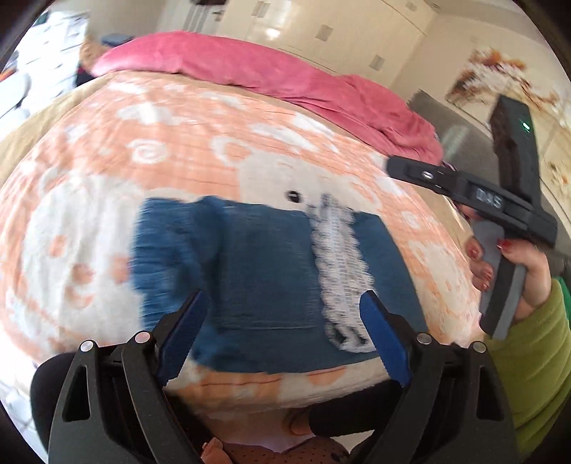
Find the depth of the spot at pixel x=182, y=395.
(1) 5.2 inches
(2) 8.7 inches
(1) 5.2 inches

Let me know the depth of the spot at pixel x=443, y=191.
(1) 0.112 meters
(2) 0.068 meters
(1) 0.112 meters

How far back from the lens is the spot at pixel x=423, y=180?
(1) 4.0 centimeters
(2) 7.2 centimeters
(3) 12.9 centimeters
(3) 12.9 centimeters

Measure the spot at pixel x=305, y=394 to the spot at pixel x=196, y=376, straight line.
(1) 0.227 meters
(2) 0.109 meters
(2) 0.109 meters

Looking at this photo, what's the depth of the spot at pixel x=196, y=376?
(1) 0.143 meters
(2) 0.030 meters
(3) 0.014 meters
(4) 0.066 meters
(1) 0.143 meters

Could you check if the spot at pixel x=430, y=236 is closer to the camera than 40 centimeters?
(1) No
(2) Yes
(1) No

